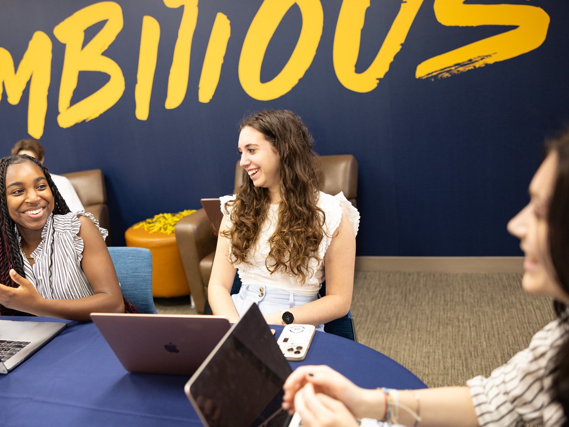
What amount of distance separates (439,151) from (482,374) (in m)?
1.67

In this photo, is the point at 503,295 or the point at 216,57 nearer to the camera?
the point at 503,295

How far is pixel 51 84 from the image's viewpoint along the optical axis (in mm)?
4362

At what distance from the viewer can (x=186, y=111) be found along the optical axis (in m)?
4.06

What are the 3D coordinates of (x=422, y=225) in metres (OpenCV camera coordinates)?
(1.04, 0.09, 3.71)

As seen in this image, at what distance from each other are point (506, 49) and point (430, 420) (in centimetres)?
286

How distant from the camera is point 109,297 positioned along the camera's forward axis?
1853mm

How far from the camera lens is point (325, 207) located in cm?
192

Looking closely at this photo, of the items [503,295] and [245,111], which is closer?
[503,295]

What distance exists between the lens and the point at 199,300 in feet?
11.2

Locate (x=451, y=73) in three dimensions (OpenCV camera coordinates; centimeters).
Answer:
(113, -95, 334)

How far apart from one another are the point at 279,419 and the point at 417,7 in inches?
119

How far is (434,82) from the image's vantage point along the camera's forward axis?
3.40m

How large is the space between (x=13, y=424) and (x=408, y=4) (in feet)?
10.4

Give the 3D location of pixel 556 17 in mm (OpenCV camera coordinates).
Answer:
(1709, -1233, 3058)

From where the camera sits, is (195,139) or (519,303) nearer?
(519,303)

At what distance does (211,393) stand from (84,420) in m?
0.50

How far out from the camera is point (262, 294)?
196 centimetres

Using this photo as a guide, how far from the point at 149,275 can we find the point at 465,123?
2.41 m

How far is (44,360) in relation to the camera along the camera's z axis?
1.52 metres

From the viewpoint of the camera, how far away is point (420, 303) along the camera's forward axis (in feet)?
10.7
